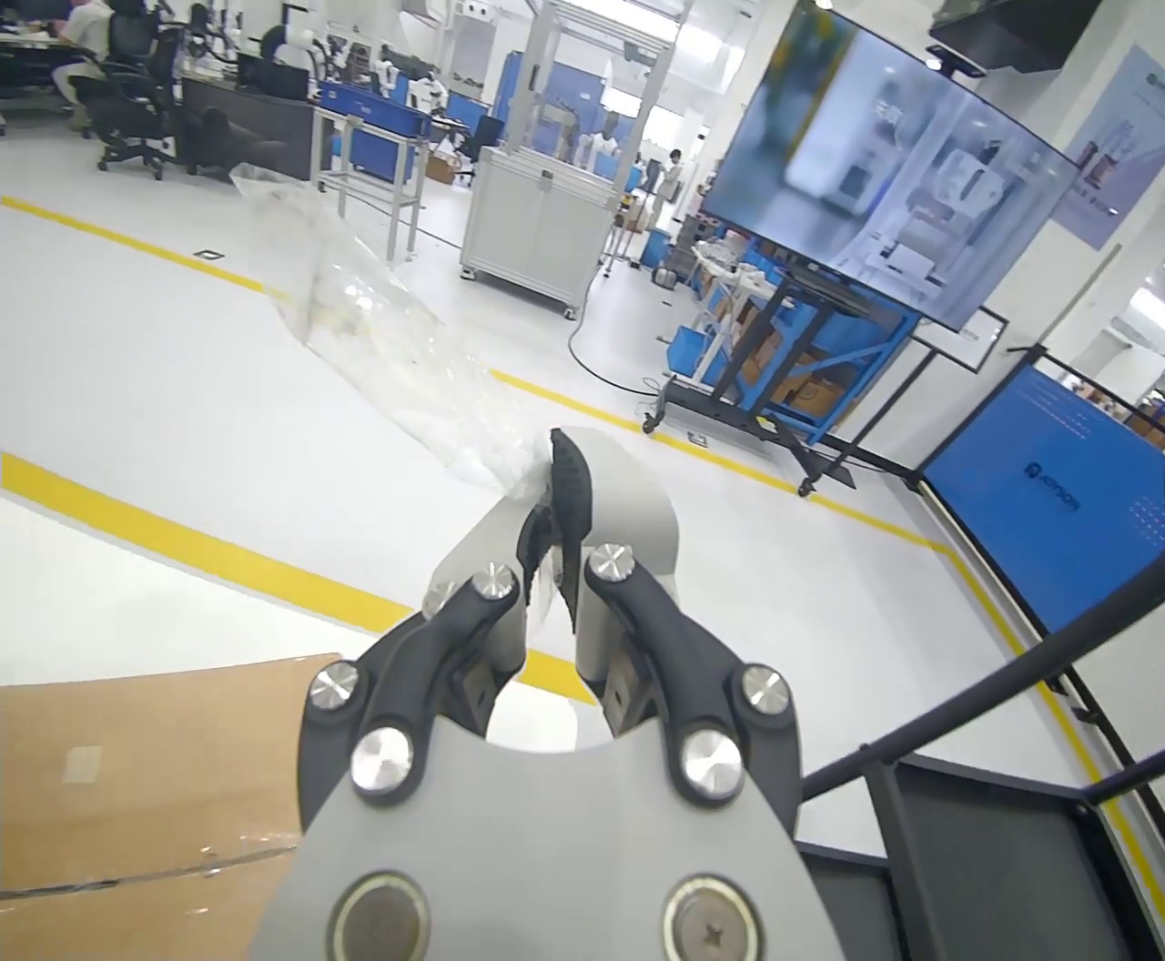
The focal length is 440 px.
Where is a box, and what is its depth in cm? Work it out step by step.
Position in the image: (156, 772)
Opposite edges: (158, 675), (177, 869)
Apparent size = √((177 - 158)² + (869 - 675)²) = 195 px
Real size ≈ 11.8 cm
Depth = focal length × real size / apparent size = 440 × 11.8 / 195 = 26.6 cm
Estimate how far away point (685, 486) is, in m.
2.101
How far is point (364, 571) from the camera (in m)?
1.231
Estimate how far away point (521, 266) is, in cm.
312.9
